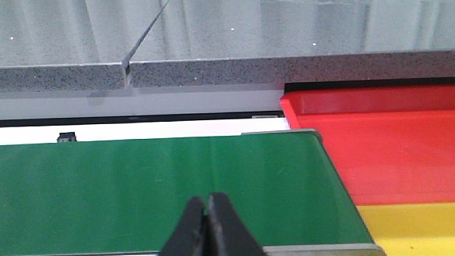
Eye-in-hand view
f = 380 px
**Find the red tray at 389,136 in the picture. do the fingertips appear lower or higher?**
lower

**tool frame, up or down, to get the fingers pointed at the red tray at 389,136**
down

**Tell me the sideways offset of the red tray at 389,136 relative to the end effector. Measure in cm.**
23.4 to the right

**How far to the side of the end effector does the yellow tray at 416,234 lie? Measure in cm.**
18.2 to the right

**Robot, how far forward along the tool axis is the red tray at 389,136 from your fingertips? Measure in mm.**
362

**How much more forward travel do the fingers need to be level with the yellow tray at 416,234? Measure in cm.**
18.5

